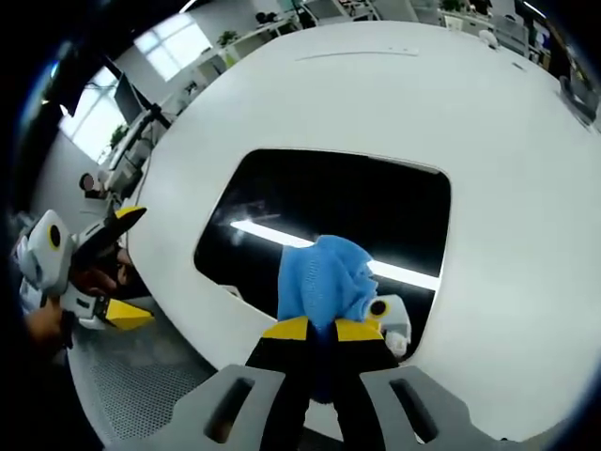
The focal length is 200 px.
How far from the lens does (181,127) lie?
443 millimetres

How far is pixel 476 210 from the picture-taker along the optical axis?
0.12 m

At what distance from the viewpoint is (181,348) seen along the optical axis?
0.16 m

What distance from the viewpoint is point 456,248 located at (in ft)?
0.40

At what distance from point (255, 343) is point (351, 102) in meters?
0.29

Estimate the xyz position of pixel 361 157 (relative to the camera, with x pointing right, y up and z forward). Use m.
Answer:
(0.048, 0.067, 0.174)

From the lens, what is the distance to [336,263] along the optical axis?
0.11 m

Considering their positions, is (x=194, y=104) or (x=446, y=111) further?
(x=194, y=104)

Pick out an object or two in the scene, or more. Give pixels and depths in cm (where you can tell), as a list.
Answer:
- mirror [310, 193]
- blue cleaning cloth [324, 277]: 10.7 cm

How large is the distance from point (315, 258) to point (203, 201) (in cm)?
19.7

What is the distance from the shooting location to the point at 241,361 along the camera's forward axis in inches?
5.54

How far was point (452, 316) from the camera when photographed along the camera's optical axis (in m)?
0.11

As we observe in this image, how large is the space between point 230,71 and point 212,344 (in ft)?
2.88

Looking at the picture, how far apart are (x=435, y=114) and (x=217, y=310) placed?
327mm

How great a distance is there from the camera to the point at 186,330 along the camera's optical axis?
171 millimetres

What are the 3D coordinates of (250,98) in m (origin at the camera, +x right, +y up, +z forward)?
(-0.122, 0.268, 0.331)

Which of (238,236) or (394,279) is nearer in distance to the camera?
(394,279)

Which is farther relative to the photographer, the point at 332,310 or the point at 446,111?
the point at 446,111
